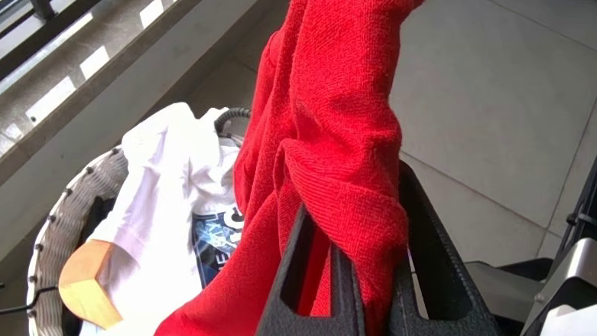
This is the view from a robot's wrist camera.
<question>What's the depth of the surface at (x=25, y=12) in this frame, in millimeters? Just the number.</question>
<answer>815</answer>
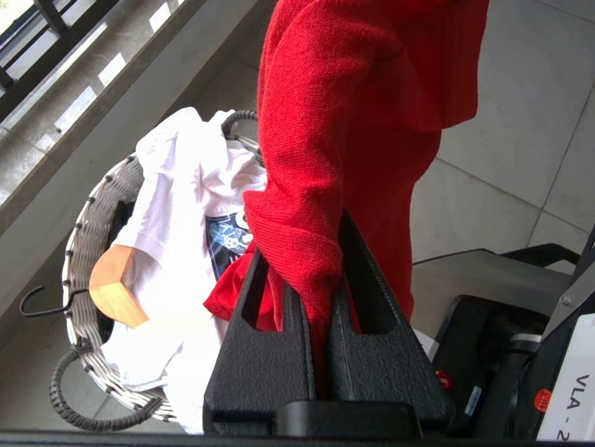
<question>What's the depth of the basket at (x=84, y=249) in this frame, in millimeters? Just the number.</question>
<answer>551</answer>
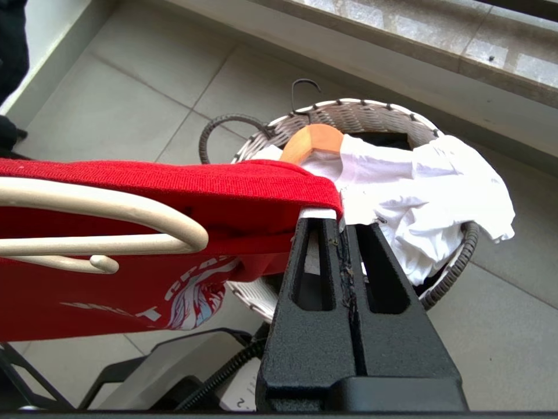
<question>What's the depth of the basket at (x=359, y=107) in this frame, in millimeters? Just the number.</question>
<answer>574</answer>
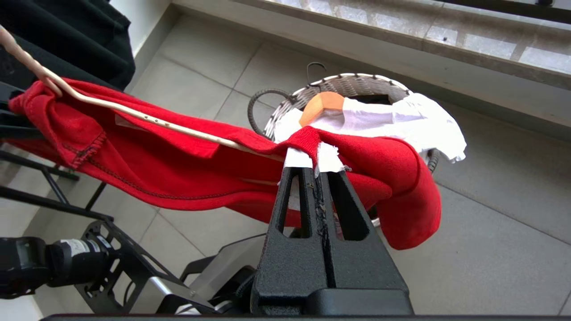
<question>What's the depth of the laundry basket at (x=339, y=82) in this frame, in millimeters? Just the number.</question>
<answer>676</answer>
